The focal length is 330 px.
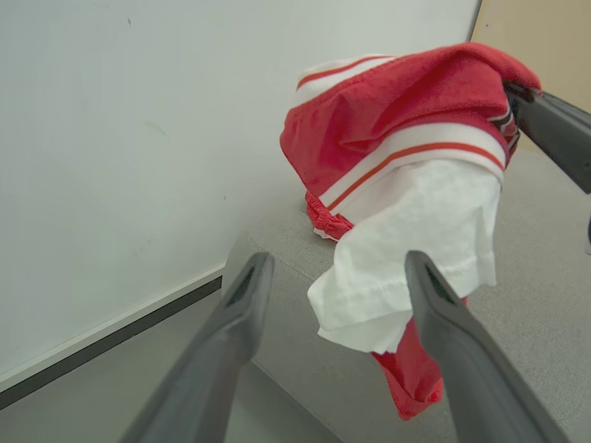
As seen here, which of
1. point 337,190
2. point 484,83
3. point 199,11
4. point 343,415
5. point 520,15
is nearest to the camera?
point 484,83

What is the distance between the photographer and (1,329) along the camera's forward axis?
544 millimetres

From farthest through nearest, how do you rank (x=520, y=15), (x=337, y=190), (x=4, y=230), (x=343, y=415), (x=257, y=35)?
(x=520, y=15) > (x=257, y=35) > (x=4, y=230) > (x=343, y=415) > (x=337, y=190)

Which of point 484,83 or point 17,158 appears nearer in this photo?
point 484,83

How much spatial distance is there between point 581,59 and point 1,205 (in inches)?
65.89

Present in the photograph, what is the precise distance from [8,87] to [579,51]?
1605 millimetres

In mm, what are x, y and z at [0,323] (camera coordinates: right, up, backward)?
(-464, -160, -539)

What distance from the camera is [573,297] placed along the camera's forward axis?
1.430 ft

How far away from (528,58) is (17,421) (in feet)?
6.098

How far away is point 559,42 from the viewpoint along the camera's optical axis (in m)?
1.139

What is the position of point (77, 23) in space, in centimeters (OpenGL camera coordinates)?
(-29.4, 26.8, -47.3)

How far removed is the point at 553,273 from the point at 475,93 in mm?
477

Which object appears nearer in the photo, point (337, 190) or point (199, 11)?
point (337, 190)

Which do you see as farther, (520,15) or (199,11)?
(520,15)

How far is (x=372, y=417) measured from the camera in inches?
15.77

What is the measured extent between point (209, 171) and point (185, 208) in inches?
3.60

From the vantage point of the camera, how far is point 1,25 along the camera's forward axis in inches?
16.59

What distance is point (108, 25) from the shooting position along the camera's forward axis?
1.637 ft

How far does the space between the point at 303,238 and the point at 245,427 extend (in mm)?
364

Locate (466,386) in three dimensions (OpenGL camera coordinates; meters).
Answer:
(0.036, -0.034, -0.063)

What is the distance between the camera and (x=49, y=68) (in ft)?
1.542

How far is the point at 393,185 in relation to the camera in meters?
0.172

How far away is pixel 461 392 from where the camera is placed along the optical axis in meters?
0.065
